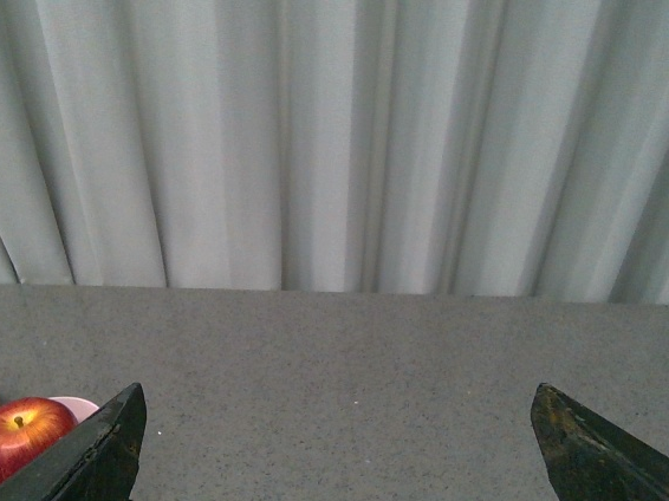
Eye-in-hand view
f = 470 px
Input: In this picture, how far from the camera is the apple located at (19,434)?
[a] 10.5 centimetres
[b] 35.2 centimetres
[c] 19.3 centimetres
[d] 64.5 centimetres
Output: [b] 35.2 centimetres
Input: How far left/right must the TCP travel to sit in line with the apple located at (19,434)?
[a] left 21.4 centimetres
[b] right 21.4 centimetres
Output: [a] left 21.4 centimetres
